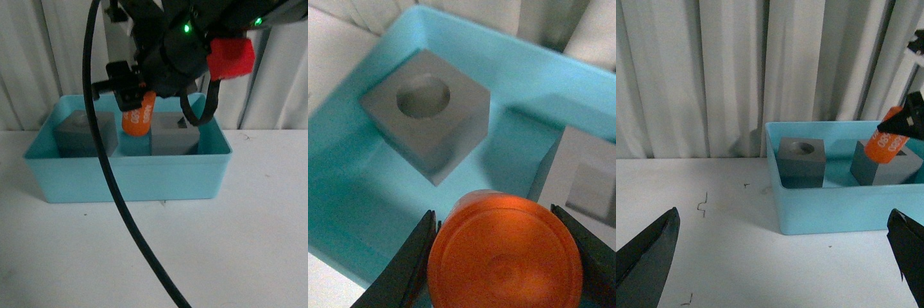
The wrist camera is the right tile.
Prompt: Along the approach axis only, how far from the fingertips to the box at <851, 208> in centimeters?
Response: 22.4

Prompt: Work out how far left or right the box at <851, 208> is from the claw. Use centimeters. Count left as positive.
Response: -14.0

